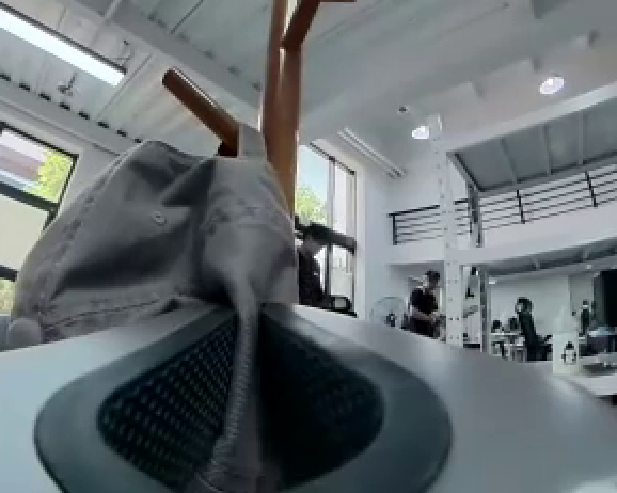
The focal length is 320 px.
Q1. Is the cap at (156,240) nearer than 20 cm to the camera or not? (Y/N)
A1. Y

